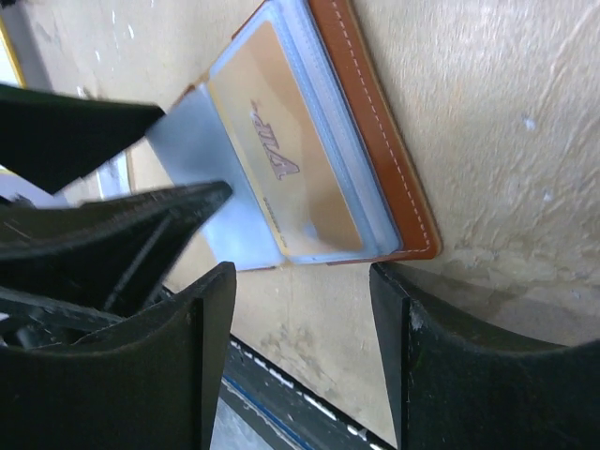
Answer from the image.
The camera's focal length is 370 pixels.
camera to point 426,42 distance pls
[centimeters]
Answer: 10.1 cm.
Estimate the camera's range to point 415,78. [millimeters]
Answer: 107 mm.
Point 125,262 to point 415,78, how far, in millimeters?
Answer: 134 mm.
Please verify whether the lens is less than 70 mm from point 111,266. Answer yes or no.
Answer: No.
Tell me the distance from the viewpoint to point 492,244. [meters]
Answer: 0.111 m.
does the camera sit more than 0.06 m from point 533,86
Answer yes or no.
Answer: Yes.
